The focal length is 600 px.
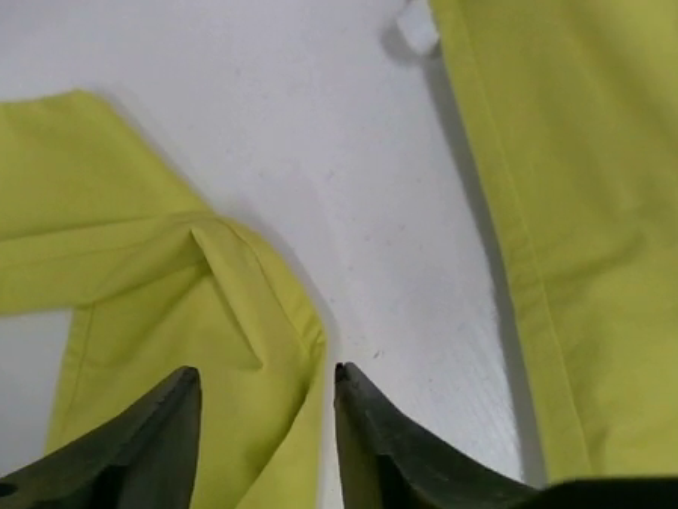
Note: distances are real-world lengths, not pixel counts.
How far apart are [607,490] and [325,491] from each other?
0.971 ft

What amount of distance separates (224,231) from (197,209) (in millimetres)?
51

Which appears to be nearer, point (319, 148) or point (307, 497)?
point (307, 497)

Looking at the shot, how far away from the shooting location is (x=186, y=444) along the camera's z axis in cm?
11.9

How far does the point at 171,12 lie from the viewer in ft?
1.268

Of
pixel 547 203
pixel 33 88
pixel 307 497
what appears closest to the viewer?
pixel 307 497

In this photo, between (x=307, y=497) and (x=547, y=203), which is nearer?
(x=307, y=497)

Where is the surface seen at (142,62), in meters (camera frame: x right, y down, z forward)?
(-0.125, -0.122, 0.379)

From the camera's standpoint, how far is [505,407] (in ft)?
1.027

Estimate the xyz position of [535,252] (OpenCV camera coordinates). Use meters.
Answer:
(0.103, 0.000, 0.325)

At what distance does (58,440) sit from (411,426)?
28.8cm

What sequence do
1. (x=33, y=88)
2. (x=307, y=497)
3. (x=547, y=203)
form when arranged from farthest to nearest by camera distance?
(x=33, y=88)
(x=547, y=203)
(x=307, y=497)

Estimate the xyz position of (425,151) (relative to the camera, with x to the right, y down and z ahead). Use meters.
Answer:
(0.048, -0.058, 0.351)

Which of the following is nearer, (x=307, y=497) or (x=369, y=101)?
(x=307, y=497)

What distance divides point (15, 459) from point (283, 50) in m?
0.291

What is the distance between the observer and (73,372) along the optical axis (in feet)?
1.085

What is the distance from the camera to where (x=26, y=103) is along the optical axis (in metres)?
0.371

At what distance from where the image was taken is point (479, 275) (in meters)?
0.331

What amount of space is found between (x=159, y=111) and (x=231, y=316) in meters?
0.147

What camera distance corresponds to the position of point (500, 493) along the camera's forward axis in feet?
0.230

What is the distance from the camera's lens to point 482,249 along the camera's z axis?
335 millimetres

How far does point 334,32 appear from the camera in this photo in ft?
1.228
